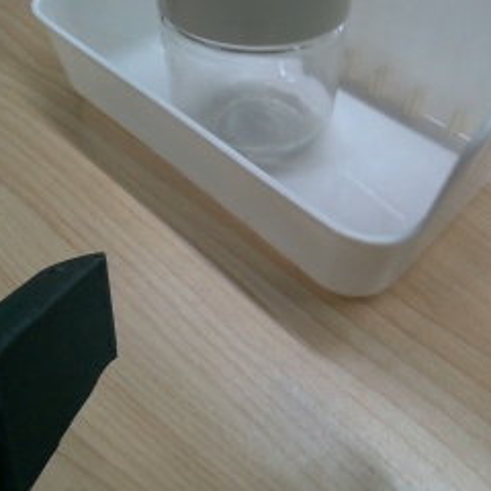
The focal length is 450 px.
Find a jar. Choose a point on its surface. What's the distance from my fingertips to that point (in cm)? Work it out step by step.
Where the fingertips would meet: pixel (312, 271), depth: about 11.2 cm
Jar: pixel (252, 50), depth: about 16.1 cm
Forward = object depth - fingertip depth = 16.1 - 11.2 = 4.9 cm
Right of the fingertips: about -1.8 cm
Down from the fingertips: about -7.7 cm
Distance = sqrt(forward^2 + right^2 + down^2) = sqrt(4.9^2 + (-1.8)^2 + (-7.7)^2) = 9.3 cm
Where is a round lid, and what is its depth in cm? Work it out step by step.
Location: (240, 23)
Edge pixels: (172, 23), (340, 23)
Size in the image = 340 - 172 = 168 px
Real size: about 6.3 cm
Depth = focal length * real size / size in the image = 450 * 6.3 / 168 = 16.9 cm
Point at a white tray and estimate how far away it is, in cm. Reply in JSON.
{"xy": [457, 62], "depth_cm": 22.0}
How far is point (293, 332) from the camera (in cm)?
17.3
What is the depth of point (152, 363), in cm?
16.3
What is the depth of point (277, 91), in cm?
18.1
